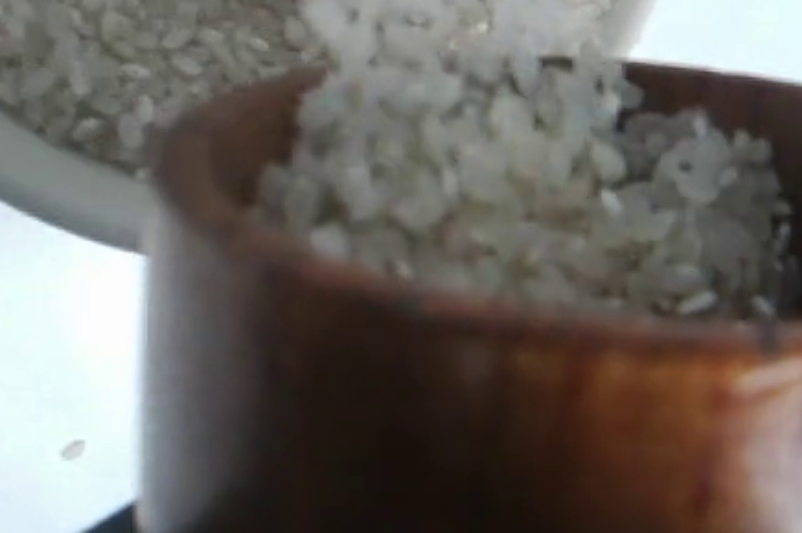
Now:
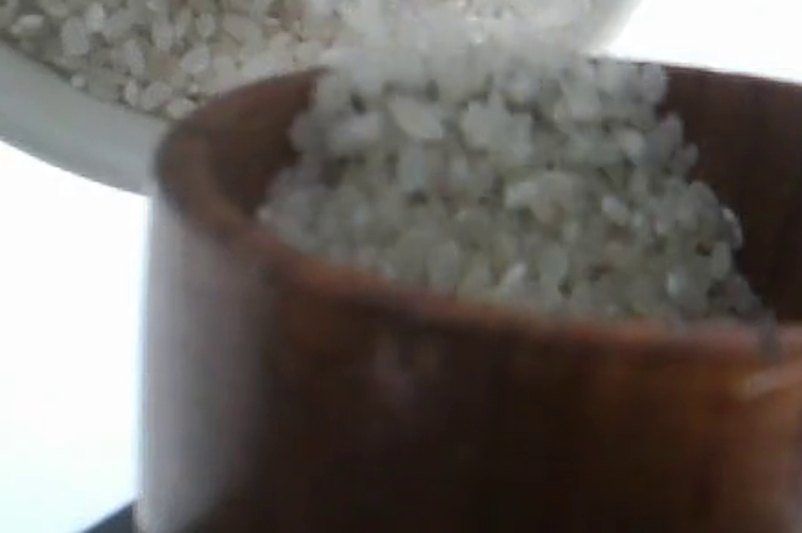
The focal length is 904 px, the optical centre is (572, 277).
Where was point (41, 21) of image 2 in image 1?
[98, 122]
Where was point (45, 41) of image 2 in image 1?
[105, 140]
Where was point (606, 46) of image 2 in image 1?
[636, 42]
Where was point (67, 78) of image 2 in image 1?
[132, 172]
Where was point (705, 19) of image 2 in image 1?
[747, 10]
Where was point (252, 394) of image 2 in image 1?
on the gripper
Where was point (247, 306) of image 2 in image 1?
on the gripper
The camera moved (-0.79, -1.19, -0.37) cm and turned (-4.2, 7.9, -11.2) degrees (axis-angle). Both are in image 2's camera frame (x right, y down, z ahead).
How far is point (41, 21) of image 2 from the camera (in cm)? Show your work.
Same point in image 1: (98, 122)
Lens distortion: small
Corrected for the turn = (98, 122) rotated by (4.2, -7.9, 11.2) degrees = (-34, -76)
Shift in y = -76 − 21 = -97 px
Pixels from centre = -76 − 277 = -353 px
Depth = (focal length × move down − pixels from centre × move ahead) ÷ shift = (904 × (-1.19) − (-353) × (-0.37)) ÷ (-97) = (-1075.76 − 130.61) ÷ (-97) = -1206.37 ÷ (-97) = 12.4 cm
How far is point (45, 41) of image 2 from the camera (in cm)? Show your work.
Same point in image 1: (105, 140)
Lens distortion: small
Corrected for the turn = (105, 140) rotated by (4.2, -7.9, 11.2) degrees = (-29, -54)
Shift in y = -54 − 41 = -95 px
Pixels from centre = -54 − 277 = -331 px
Depth = (focal length × move down − pixels from centre × move ahead) ÷ shift = (904 × (-1.19) − (-331) × (-0.37)) ÷ (-95) = (-1075.76 − 122.47) ÷ (-95) = -1198.23 ÷ (-95) = 12.6 cm
